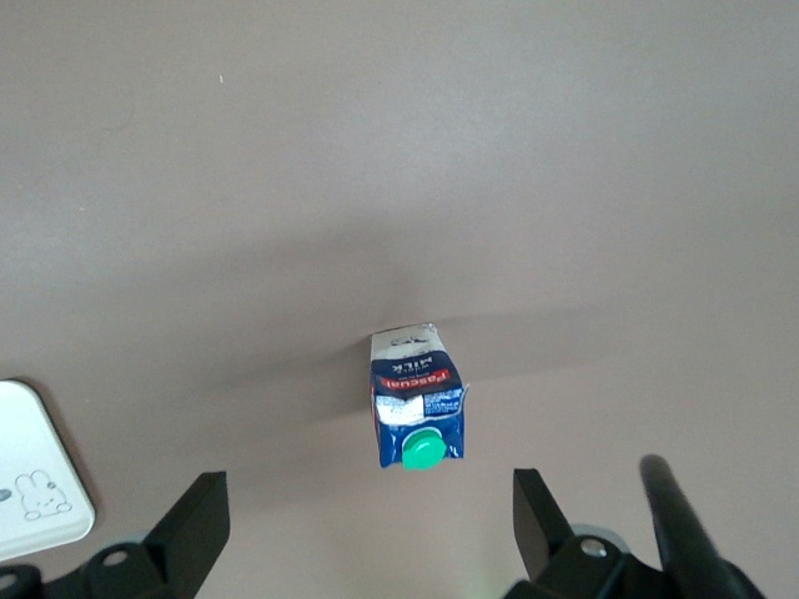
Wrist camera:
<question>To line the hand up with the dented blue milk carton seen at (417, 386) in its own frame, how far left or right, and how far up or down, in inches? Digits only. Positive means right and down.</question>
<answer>(1.0, 1.3)</answer>
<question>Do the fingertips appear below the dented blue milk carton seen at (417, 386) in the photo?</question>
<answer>yes</answer>
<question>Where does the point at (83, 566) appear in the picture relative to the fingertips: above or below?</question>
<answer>below</answer>
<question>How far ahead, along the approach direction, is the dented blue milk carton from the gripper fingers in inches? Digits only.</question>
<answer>8.4</answer>
